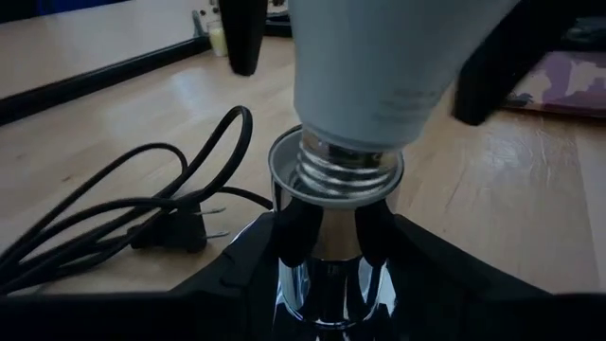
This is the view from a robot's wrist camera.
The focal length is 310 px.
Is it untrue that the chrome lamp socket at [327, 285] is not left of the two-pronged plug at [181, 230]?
no
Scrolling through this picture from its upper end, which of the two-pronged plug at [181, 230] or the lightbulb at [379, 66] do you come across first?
the lightbulb
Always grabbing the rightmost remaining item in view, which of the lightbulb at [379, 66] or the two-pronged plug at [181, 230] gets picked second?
the two-pronged plug
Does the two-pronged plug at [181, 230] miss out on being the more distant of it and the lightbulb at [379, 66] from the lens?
no
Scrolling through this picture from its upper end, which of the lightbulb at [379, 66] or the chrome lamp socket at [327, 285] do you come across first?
the lightbulb
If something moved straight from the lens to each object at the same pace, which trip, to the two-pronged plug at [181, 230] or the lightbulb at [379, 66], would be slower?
the two-pronged plug
